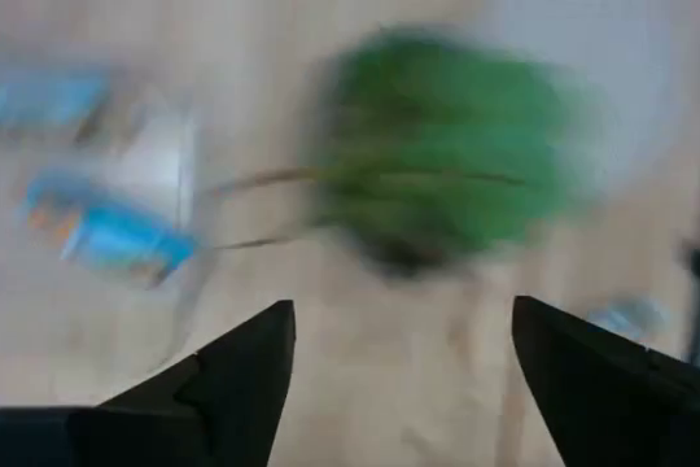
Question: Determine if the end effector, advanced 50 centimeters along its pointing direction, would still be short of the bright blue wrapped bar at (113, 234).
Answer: No

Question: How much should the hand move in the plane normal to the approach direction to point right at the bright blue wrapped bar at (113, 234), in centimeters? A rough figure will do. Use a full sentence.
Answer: Move the gripper 20 centimeters to the left and 5 centimeters down.

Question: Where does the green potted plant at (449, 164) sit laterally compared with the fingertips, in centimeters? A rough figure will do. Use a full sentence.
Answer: The lateral offset of the green potted plant at (449, 164) from the gripper fingertips is 6 centimeters to the right.

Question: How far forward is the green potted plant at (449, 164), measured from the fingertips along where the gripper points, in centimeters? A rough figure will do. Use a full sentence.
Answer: The gripper's remaining advance to be level with the green potted plant at (449, 164) is 24 centimeters.

